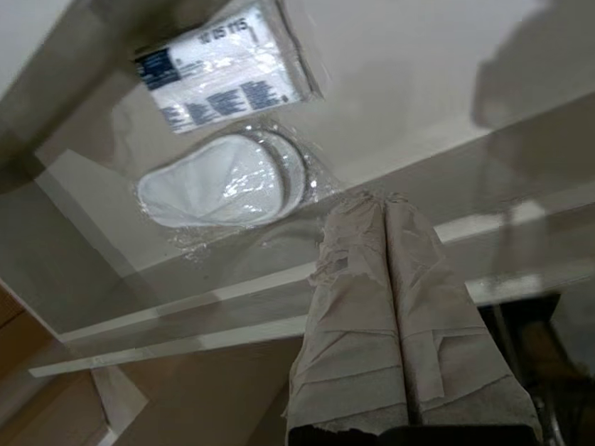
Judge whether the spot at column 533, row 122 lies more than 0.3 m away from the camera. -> Yes
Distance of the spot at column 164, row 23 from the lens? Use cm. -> About 49.8 cm
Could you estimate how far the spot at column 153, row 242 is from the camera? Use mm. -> About 790 mm
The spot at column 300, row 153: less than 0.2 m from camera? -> No
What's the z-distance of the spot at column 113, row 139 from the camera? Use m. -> About 0.693 m
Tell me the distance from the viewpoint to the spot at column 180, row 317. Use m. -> About 0.595 m
